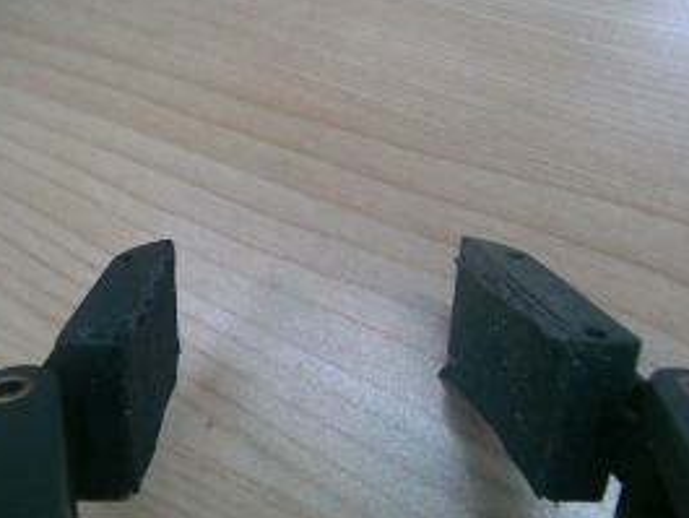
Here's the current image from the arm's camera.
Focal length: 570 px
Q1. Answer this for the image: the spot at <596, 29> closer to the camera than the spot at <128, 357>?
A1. no

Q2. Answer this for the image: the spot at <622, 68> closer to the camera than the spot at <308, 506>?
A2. no

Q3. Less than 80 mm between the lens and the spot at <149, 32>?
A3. no

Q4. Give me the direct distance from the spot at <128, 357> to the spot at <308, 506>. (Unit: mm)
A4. Roughly 49 mm in a straight line.

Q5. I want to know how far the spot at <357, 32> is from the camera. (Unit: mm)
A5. Roughly 164 mm.

